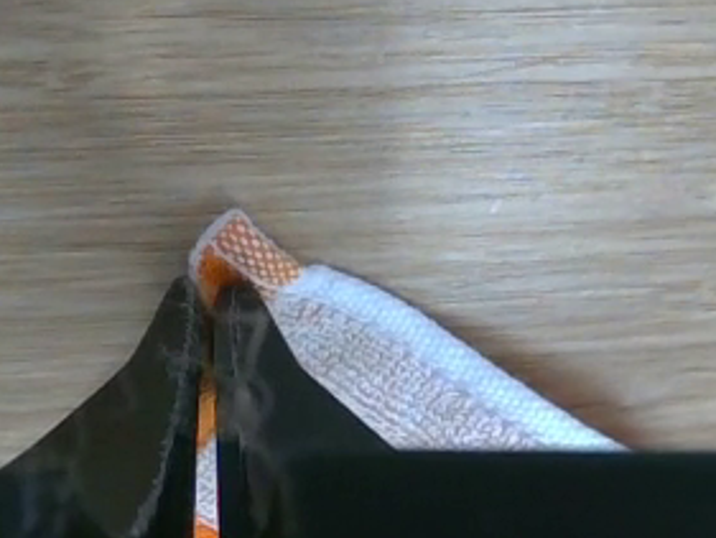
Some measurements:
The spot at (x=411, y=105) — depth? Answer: approximately 14.4 cm
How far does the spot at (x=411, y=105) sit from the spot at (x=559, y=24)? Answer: approximately 2.3 cm
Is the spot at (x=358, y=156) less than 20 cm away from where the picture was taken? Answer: yes
